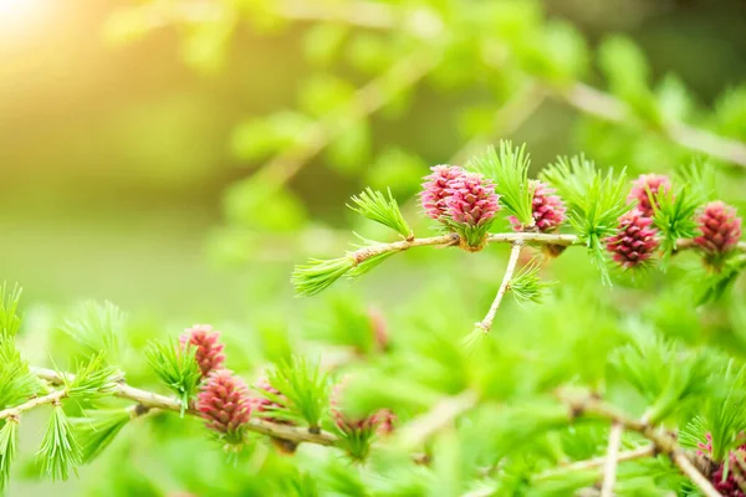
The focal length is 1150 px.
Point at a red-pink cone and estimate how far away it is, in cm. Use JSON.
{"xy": [224, 404], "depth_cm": 25.3}
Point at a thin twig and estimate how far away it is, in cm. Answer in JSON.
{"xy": [492, 240], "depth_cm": 24.2}
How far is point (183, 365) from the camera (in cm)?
25.3
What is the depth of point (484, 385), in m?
0.229
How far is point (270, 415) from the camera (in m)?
0.262
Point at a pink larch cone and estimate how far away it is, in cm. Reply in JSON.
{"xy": [267, 414], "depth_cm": 26.2}
